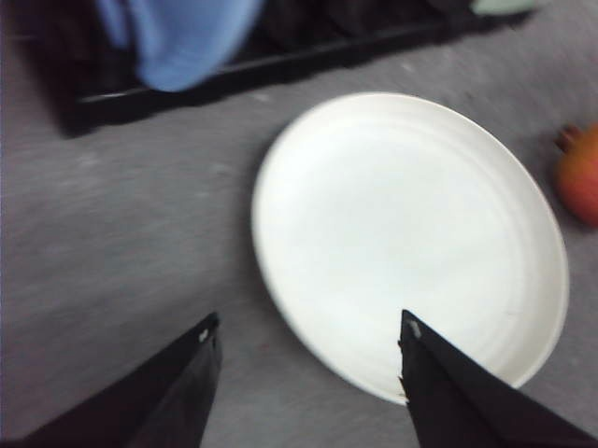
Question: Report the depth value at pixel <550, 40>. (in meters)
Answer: 0.408 m

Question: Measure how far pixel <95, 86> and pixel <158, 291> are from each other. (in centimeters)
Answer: 12.9 cm

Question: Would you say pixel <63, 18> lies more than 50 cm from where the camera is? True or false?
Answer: false

